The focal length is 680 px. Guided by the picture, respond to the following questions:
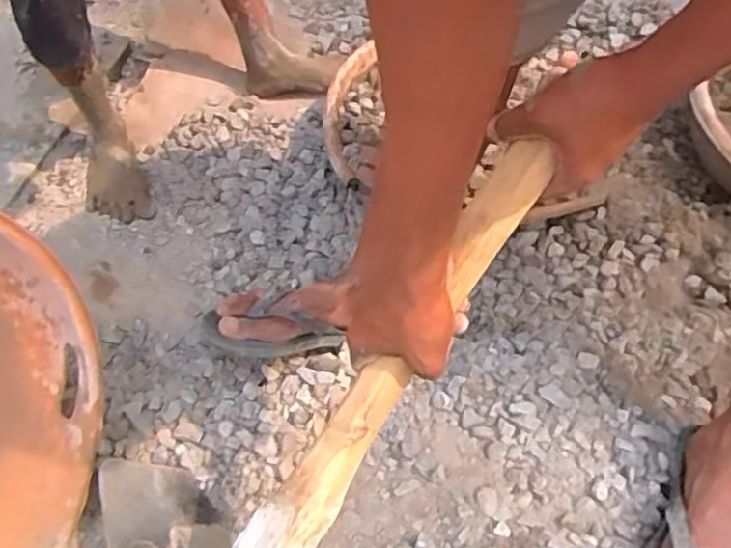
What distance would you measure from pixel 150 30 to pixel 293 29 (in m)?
0.284

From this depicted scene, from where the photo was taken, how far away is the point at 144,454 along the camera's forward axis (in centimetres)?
81.9

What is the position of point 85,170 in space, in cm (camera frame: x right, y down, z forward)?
(-49.7, -18.4, 114.5)

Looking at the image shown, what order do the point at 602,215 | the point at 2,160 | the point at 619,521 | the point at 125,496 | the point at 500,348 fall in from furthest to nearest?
the point at 2,160 → the point at 602,215 → the point at 500,348 → the point at 619,521 → the point at 125,496

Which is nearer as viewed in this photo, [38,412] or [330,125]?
[38,412]

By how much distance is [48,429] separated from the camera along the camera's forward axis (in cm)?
70.7

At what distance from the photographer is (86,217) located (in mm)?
1077

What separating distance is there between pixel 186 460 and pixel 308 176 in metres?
0.508

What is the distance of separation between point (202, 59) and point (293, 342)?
653 mm

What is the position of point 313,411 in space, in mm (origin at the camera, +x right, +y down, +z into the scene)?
(-68, 172, 855)

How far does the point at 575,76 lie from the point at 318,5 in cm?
98.3

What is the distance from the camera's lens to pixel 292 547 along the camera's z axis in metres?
0.564

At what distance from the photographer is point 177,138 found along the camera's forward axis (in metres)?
1.170

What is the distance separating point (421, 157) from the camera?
408 millimetres

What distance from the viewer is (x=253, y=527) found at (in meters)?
0.586

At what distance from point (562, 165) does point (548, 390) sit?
0.413 m

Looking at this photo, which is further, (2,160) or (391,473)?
(2,160)

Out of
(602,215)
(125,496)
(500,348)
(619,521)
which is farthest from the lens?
(602,215)

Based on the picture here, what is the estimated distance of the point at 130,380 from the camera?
2.933 ft

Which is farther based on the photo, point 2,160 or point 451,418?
point 2,160

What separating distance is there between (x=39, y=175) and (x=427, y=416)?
76.2 cm

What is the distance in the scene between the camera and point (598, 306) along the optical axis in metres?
0.946

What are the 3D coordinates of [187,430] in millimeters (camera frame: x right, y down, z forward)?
(-224, 197, 834)
